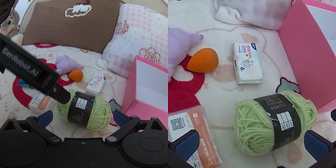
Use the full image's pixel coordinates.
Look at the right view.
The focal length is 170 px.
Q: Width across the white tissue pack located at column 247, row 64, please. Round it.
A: Somewhere near 5 centimetres.
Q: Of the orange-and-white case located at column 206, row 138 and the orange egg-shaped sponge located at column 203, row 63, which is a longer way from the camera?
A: The orange egg-shaped sponge is farther.
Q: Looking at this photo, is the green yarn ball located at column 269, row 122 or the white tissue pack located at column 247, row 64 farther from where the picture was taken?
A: The white tissue pack is further away.
